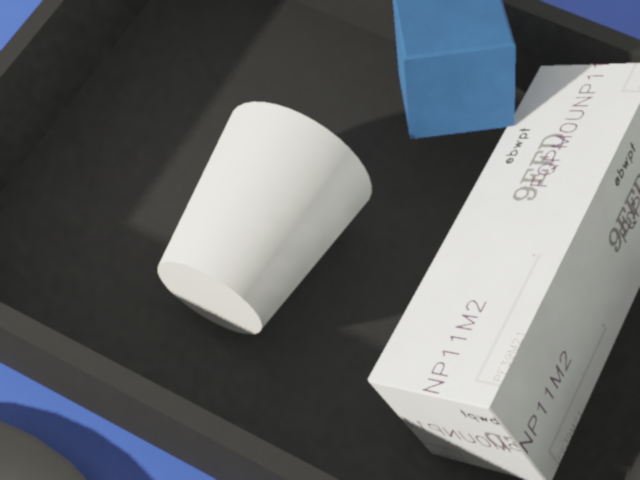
i need the depth for the spot at [567, 227]
527 millimetres
Does the cup near [262, 215] sit beyond the 1000 millimetres mark from the camera? Reply YES or NO.
NO
If I'm looking through this camera, how far away is the block near [455, 65]?
562 millimetres
Of the two, the spot at [565, 246] and the spot at [278, 323], which is closest to the camera?
the spot at [565, 246]
